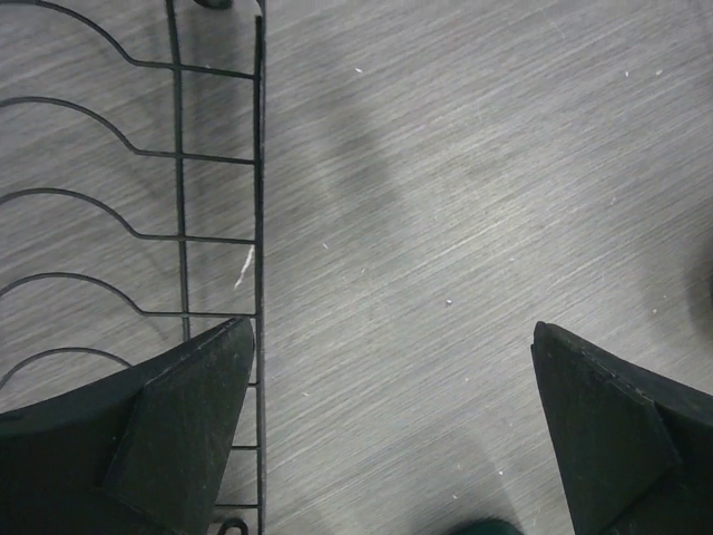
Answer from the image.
3D distance between the surface at (647, 242) and the surface at (277, 262): 228 mm
depth at the surface at (647, 242): 288 mm
foreground pick, the surface at (101, 312) vs the surface at (460, 463): The surface at (101, 312)
spatial distance the surface at (374, 359) to the surface at (547, 142): 157 mm
